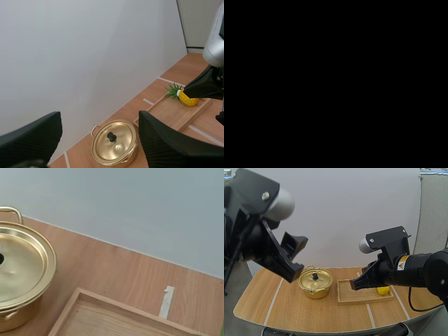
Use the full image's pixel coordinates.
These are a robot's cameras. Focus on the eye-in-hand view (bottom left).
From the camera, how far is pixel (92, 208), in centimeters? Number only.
55.2
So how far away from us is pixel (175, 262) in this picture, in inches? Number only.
22.3
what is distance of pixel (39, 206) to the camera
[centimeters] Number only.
58.2
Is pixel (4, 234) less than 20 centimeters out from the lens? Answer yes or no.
no
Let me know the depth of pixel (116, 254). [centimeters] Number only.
56.5
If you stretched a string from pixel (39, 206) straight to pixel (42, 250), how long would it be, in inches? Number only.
6.8
